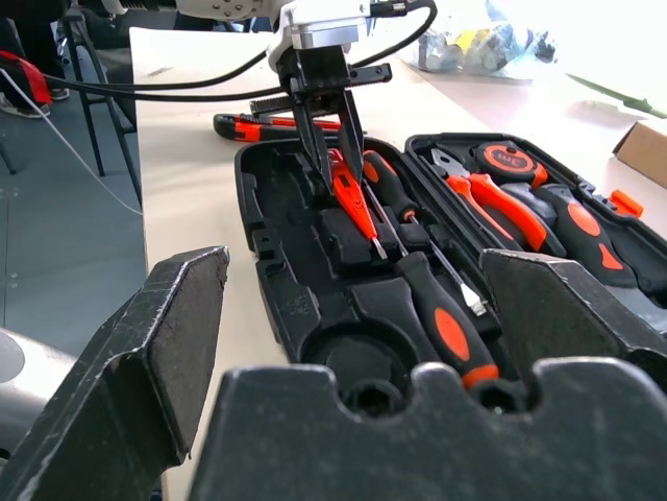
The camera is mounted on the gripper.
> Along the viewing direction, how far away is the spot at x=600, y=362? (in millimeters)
The camera is 53 mm from the spot at x=600, y=362.
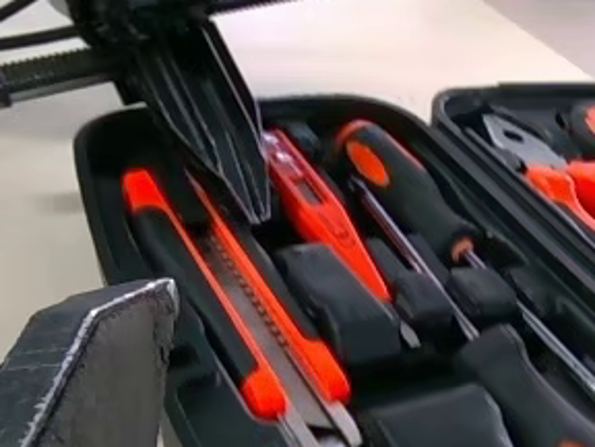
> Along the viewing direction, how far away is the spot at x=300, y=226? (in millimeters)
The camera is 279 mm from the spot at x=300, y=226.
